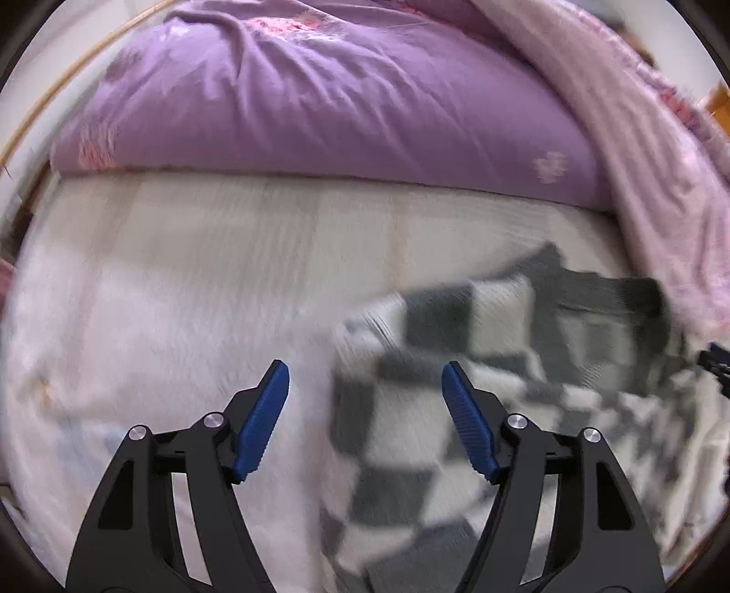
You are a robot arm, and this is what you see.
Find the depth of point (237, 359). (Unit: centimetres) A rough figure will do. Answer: Approx. 17 cm
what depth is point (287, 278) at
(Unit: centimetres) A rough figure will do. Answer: Approx. 19 cm
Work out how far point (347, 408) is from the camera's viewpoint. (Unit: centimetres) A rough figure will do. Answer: Approx. 16 cm
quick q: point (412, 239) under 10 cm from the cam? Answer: Nope
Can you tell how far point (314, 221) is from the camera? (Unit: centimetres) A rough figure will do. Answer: Approx. 21 cm
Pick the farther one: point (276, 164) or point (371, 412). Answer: Point (276, 164)
